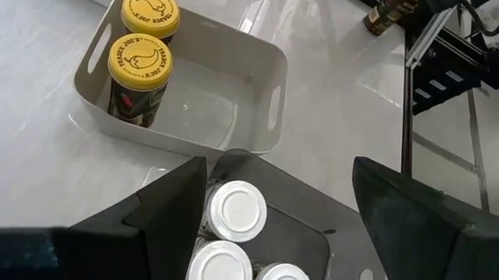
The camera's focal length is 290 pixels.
(1) Should a hand pushing the yellow-lidded spice jar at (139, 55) toward the gripper rest on its right side, camera's view?
Solution: no
(2) Suppose a hand presses on the camera-view left side of the yellow-lidded spice jar and shoves it sideways; will the yellow-lidded spice jar go toward the gripper or away from the gripper?
Solution: toward the gripper
